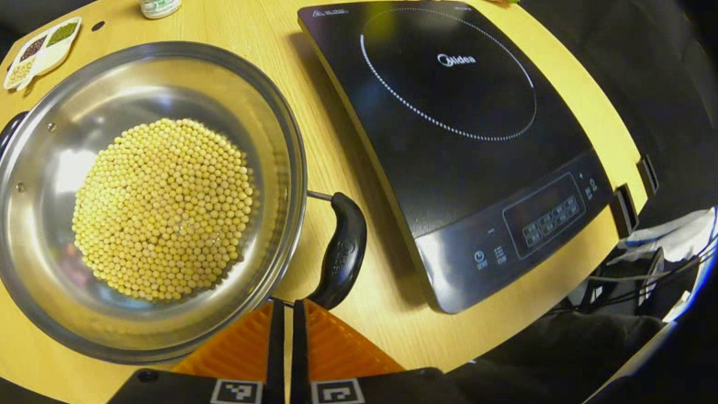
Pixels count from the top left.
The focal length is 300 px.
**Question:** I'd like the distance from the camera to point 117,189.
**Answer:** 192 mm

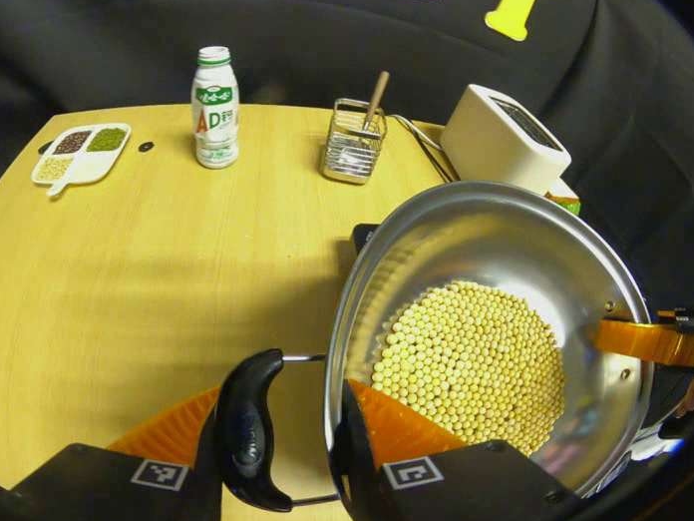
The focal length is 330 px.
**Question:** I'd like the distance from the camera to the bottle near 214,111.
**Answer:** 336 mm

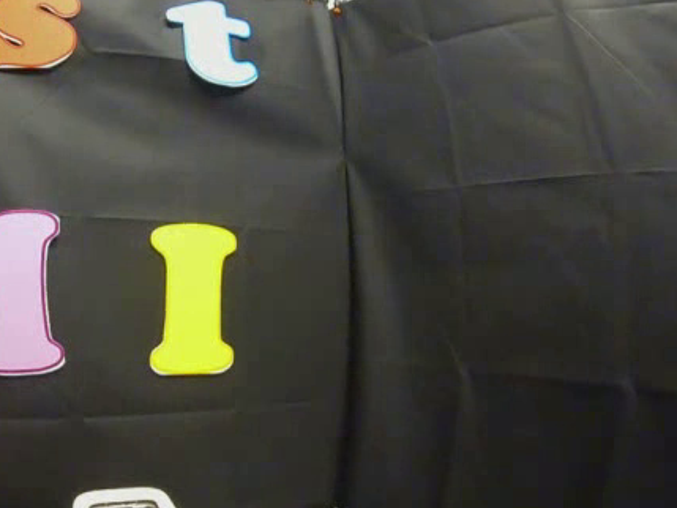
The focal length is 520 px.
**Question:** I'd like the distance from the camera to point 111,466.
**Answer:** 777 mm

